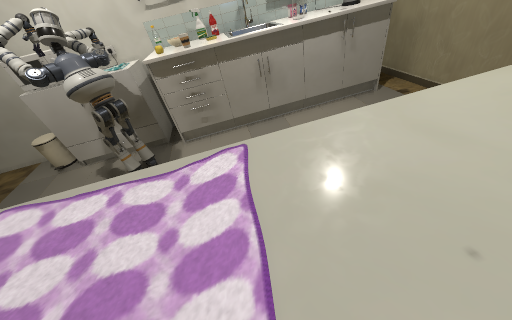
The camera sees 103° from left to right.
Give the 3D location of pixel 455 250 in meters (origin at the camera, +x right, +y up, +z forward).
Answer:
(0.139, -0.063, 0.143)

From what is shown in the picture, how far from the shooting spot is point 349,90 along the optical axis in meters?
2.49

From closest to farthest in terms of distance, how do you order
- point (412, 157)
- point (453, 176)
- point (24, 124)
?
point (453, 176), point (412, 157), point (24, 124)

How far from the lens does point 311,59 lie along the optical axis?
2.11m

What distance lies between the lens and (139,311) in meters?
0.15

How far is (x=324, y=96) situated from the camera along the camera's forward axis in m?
2.46

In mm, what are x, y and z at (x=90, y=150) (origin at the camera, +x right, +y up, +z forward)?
(-1849, 106, 2284)

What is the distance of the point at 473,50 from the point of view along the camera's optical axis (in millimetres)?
1835

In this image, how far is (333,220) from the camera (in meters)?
0.18

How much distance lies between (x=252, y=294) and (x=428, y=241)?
0.13m

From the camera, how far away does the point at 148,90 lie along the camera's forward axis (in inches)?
89.62

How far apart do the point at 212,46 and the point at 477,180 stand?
6.600 feet

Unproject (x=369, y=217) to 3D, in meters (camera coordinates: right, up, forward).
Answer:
(0.096, -0.049, 0.173)

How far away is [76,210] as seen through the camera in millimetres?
247

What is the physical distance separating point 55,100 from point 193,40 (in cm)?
146.4

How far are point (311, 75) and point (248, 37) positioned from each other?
78.6 cm

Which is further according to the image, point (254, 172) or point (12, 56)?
point (12, 56)

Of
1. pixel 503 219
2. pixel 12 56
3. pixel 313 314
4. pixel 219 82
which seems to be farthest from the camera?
pixel 219 82

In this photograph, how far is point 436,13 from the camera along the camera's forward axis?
2039mm

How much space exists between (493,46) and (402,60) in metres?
0.92

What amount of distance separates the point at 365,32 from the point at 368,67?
37.3cm

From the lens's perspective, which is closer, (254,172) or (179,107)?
(254,172)

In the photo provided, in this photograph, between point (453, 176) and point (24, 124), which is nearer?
point (453, 176)
